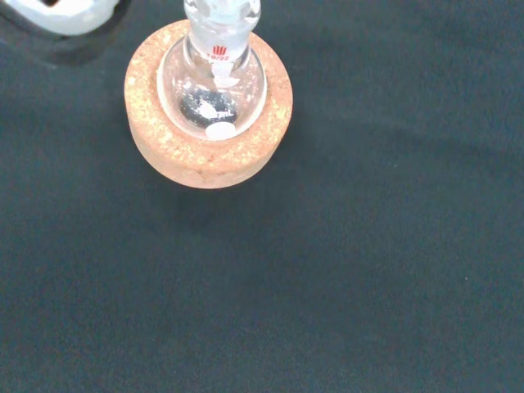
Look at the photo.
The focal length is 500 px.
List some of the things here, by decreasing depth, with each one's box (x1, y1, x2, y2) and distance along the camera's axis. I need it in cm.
- cork ring stand: [124, 20, 293, 188]; 22.3 cm
- clear glass flask: [157, 0, 267, 140]; 21.4 cm

